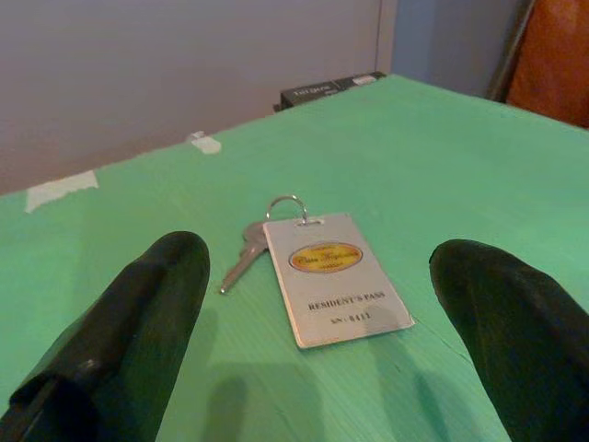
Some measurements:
direct distance the spot at (212, 197)–the spot at (509, 165) (cm):
21.8
front-most of the spot at (450, 128), the spot at (509, 165):
spot at (509, 165)
camera depth of the spot at (427, 128) (cm):
33.0
lens-to-spot at (214, 238) distance (cm):
22.6
